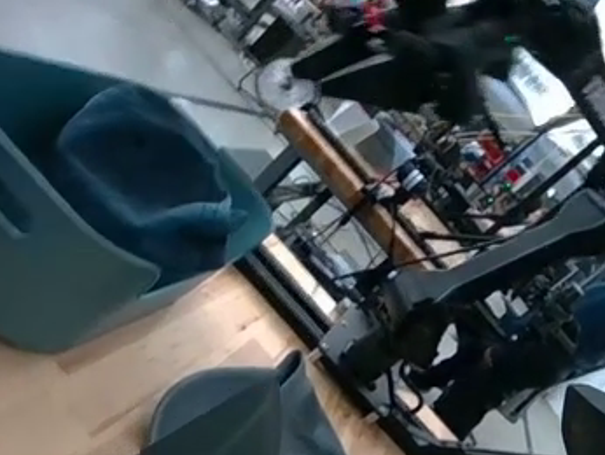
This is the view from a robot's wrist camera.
lateral correction for the blue bin at pixel (49, 286): left 22 cm
the blue bin at pixel (49, 286) approach depth from the jaw tips: 24 cm
